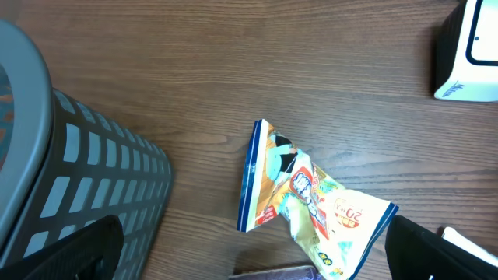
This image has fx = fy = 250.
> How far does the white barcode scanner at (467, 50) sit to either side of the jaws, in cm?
25.9 cm right
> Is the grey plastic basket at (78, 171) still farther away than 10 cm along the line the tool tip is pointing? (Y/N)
N
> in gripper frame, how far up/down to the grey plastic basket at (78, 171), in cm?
2.5 cm down
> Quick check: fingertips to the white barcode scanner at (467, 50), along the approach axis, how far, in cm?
24.6 cm
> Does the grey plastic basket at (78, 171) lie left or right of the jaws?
left
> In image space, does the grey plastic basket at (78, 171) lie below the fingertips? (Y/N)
N
